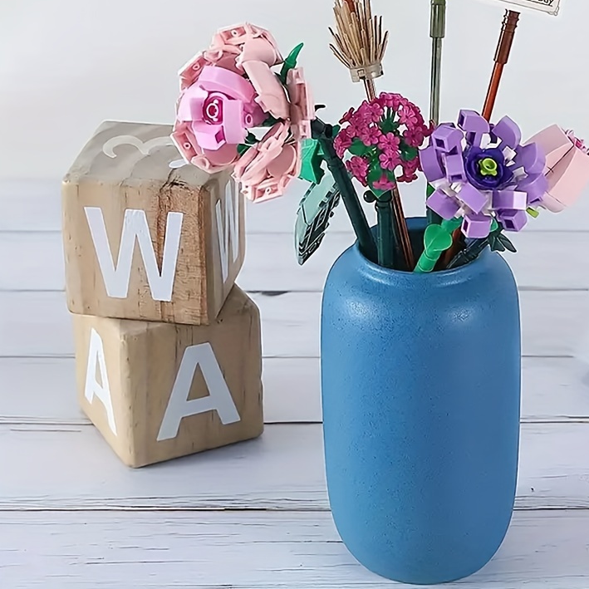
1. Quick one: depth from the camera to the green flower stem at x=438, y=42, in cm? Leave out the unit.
77.6
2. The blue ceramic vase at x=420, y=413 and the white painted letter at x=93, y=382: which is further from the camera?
white painted letter
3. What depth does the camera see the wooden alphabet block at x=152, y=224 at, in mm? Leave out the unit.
858
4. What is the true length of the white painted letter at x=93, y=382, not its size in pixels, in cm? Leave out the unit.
4.8
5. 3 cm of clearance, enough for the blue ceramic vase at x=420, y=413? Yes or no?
No.
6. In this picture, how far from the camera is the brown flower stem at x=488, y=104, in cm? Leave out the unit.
77.6
